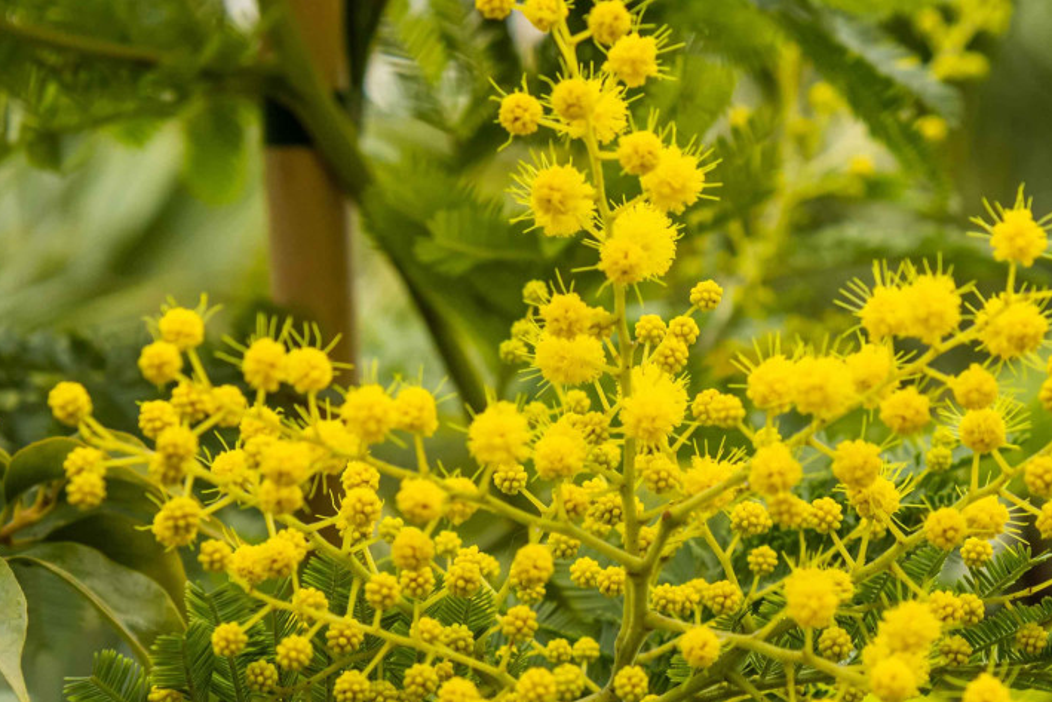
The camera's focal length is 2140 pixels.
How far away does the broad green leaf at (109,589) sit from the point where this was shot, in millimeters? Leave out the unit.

284

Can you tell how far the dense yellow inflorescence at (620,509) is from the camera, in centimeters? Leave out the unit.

25.8

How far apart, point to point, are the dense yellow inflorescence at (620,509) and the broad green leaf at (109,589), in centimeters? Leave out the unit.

7.4

